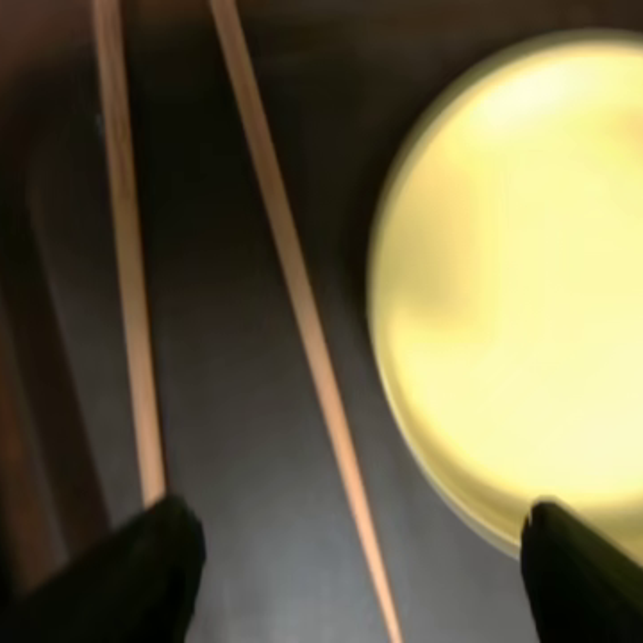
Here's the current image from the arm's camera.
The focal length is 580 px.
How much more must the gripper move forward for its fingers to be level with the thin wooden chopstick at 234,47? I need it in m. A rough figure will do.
About 0.15m, forward only.
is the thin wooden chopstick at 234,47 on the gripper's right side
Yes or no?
no
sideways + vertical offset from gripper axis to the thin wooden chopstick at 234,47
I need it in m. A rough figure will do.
Shift 0.04m to the left and 0.07m up.
